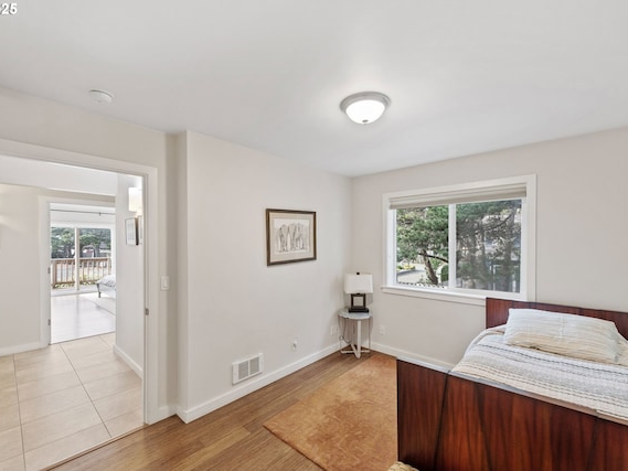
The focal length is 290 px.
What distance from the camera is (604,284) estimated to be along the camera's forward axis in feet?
7.80

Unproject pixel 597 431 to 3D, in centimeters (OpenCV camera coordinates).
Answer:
(112, 78, 112)

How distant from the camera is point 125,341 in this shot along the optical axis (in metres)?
3.63

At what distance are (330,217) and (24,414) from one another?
11.4 ft

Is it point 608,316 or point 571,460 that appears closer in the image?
point 571,460

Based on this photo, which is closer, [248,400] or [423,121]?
[423,121]

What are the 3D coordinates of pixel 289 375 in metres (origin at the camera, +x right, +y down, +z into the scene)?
(-0.27, 1.55, 3.23)

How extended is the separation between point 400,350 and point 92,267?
9.41 metres

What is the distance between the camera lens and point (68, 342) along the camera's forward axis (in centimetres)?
432

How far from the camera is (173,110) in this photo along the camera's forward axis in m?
2.06

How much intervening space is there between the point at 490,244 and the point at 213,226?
2.87 m

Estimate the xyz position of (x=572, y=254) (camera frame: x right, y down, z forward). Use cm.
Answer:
(227, 16, 251)

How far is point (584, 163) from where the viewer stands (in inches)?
96.6

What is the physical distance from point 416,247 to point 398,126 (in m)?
1.90

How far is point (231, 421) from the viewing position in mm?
2414

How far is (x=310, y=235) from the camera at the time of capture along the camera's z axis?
357cm

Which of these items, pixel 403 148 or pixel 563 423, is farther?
pixel 403 148

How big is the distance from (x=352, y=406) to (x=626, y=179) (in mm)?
2957

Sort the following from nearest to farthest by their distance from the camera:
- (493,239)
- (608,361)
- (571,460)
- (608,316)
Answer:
(571,460)
(608,361)
(608,316)
(493,239)

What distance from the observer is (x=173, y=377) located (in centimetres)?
252

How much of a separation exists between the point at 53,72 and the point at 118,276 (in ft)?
9.33

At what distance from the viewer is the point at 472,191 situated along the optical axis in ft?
10.1

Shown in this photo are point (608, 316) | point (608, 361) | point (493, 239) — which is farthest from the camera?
point (493, 239)
